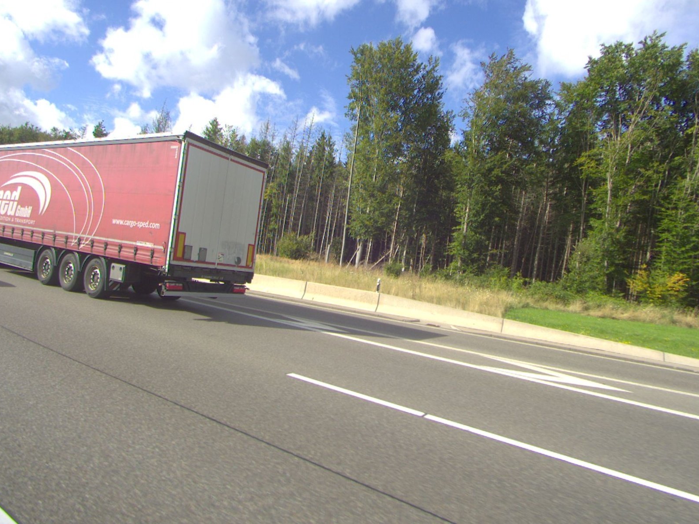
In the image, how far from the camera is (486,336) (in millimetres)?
14203

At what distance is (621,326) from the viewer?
20.3m

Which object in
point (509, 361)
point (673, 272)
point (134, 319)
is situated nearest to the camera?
point (134, 319)

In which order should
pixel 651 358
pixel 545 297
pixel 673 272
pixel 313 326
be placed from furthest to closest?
pixel 673 272 → pixel 545 297 → pixel 651 358 → pixel 313 326

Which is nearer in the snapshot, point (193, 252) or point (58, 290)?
point (193, 252)

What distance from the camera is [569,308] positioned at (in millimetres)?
26733

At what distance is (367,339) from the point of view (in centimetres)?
1020

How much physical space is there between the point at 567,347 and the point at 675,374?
2.95 m

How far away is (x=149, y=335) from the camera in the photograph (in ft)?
24.3

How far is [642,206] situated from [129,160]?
1723 inches

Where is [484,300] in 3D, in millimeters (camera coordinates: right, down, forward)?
(6543, 1812, 20665)

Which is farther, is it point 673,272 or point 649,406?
point 673,272

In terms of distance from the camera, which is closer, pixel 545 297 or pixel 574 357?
pixel 574 357

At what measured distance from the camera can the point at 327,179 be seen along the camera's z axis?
73.7 m

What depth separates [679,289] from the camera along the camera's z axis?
36.2 m

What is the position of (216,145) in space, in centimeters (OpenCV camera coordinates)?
(-273, -231, 901)

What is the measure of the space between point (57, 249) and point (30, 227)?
912mm

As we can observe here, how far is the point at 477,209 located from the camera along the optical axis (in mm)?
42717

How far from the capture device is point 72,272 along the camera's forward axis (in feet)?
38.7

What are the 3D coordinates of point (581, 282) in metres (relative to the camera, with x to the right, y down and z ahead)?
(17.81, 1.54, 32.58)

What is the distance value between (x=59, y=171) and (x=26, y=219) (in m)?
2.13

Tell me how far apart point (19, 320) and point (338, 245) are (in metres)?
65.3

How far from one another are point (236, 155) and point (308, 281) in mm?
14500
